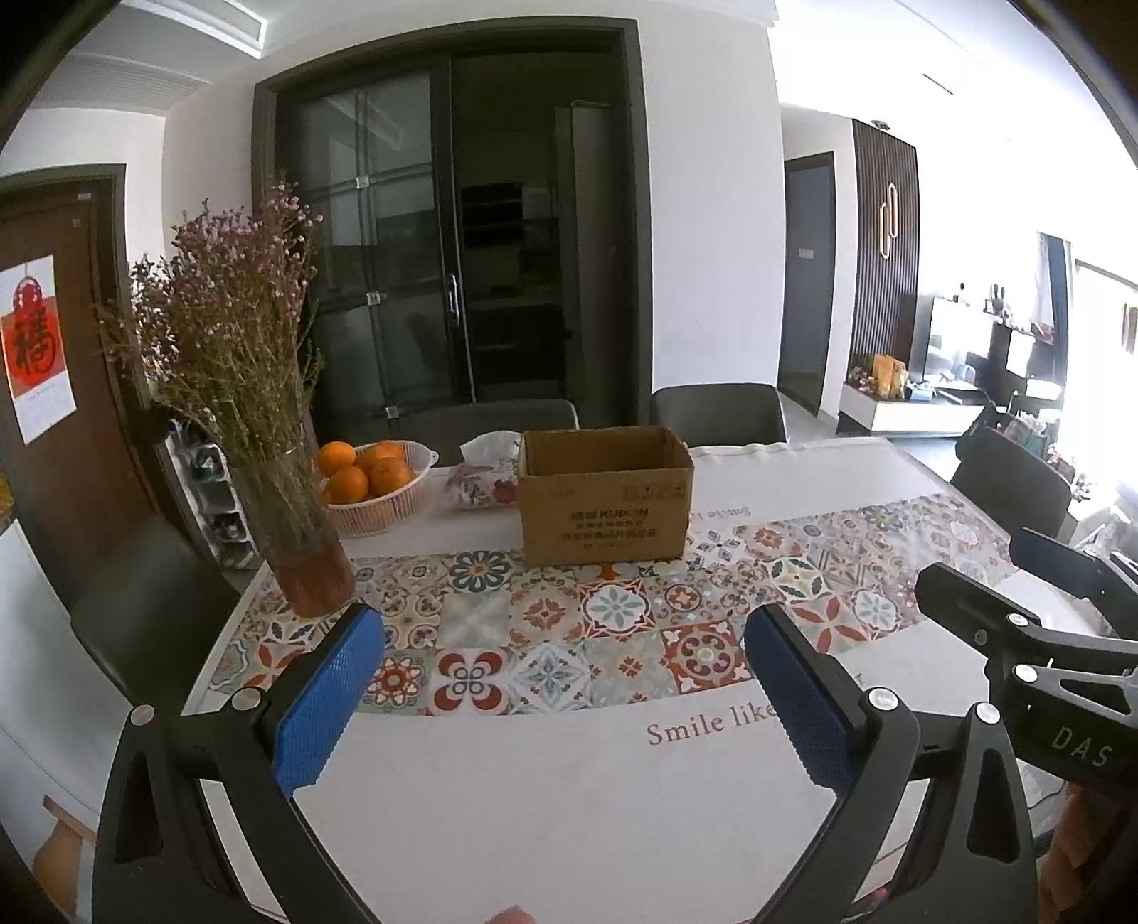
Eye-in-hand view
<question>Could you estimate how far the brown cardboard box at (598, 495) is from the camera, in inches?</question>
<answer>22.6</answer>
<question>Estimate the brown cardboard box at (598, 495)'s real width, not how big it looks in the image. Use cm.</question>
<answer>23.3</answer>
